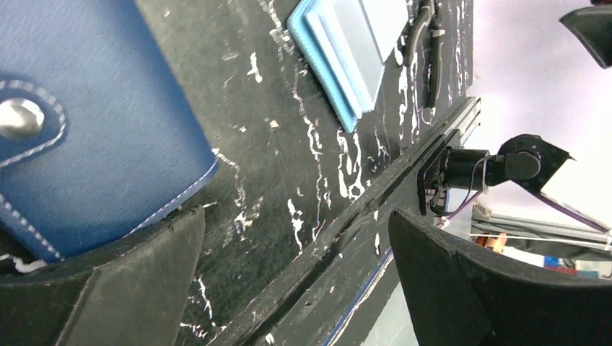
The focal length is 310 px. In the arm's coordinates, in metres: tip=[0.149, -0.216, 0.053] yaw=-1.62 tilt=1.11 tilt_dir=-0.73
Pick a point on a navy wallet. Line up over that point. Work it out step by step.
Navy wallet: at (115, 160)
Where the gripper would land: (235, 202)
Gap right in the image ≈ -0.070 m
Gap up in the image ≈ 0.027 m
Image right, in the arm's axes = (cos(yaw), sin(yaw)) = (cos(-1.62), sin(-1.62)) = (-0.049, -0.999)
Image up, in the arm's axes = (-sin(yaw), cos(yaw)) = (0.999, -0.049)
Move = gap right × image right + gap up × image up = -0.070 × (-0.049, -0.999) + 0.027 × (0.999, -0.049) = (0.030, 0.069) m
Goal = tip + move = (0.149, -0.216) + (0.030, 0.069) = (0.179, -0.147) m
Length of the move = √(0.030² + 0.069²) = 0.075 m
Lined up before moving (within 0.02 m)? 0.075 ≥ 0.02, so no
